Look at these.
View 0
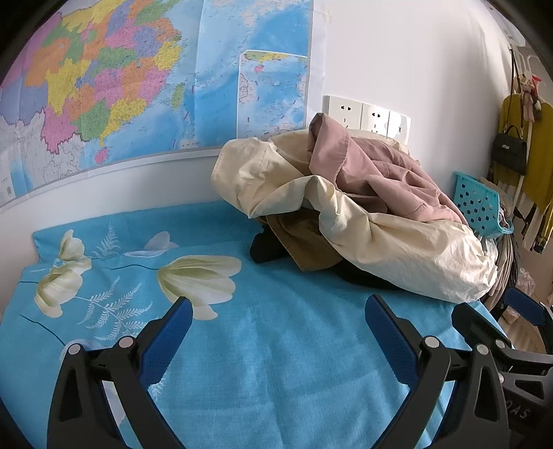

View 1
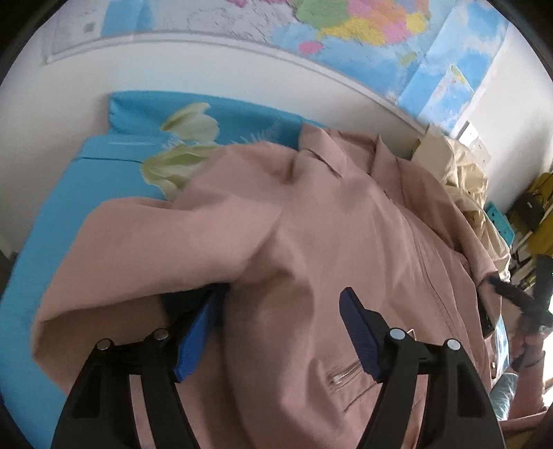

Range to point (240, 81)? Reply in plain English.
The camera is separated from point (240, 81) by 27.0 centimeters.

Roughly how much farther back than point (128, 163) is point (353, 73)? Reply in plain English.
The extra depth of point (353, 73) over point (128, 163) is 6.7 centimeters.

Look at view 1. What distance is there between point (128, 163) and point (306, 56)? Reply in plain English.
Going straight from point (128, 163) to point (306, 56) covers 29.6 centimeters.

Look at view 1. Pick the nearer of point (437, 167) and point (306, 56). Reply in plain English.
Comparing point (437, 167) with point (306, 56), the nearer to the camera is point (306, 56).

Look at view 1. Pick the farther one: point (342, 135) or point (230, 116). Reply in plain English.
Of the two, point (342, 135) and point (230, 116), the farther is point (342, 135).

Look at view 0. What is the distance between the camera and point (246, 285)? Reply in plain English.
Relative to the camera, point (246, 285) sits at a depth of 28.6 centimeters.

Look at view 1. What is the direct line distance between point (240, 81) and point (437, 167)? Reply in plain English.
Measured in 3D, the distance from point (240, 81) to point (437, 167) is 36.4 centimeters.

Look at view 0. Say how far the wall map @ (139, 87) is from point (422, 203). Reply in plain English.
Measured in 3D, the distance from the wall map @ (139, 87) to point (422, 203) is 47.1 centimeters.

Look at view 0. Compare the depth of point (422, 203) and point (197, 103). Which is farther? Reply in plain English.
When point (422, 203) and point (197, 103) are compared by camera distance, the farther is point (197, 103).

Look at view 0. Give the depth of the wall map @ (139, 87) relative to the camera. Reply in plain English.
Seen from the camera, the wall map @ (139, 87) lies at a depth of 24.1 centimeters.

